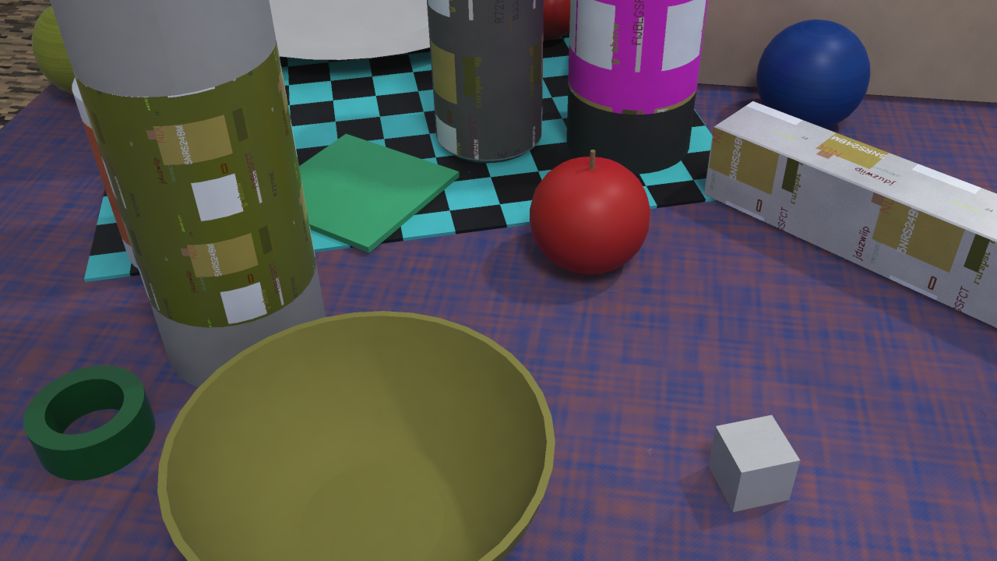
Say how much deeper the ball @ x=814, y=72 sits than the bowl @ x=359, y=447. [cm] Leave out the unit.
15.6
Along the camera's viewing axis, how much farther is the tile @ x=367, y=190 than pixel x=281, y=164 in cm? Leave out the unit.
16.3
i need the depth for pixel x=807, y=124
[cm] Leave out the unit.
51.4
